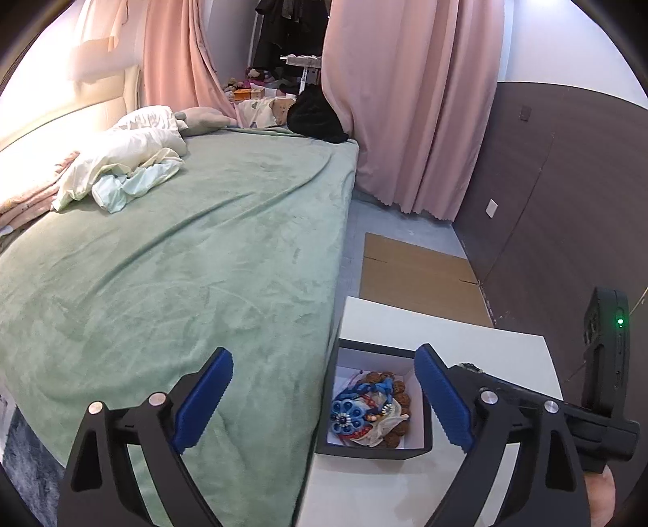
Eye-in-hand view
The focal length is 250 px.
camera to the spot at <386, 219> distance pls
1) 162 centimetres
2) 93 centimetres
1
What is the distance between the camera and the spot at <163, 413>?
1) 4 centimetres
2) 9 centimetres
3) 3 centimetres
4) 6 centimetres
4
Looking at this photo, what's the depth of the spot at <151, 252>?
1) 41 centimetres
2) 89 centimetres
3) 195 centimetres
1
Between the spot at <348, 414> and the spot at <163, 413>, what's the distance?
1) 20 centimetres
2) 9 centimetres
1
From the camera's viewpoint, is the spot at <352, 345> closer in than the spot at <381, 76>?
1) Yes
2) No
1
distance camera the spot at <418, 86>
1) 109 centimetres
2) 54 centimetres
1
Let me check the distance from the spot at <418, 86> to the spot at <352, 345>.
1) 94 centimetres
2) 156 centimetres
2
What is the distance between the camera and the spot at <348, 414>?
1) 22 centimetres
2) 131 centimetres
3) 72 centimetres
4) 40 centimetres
1
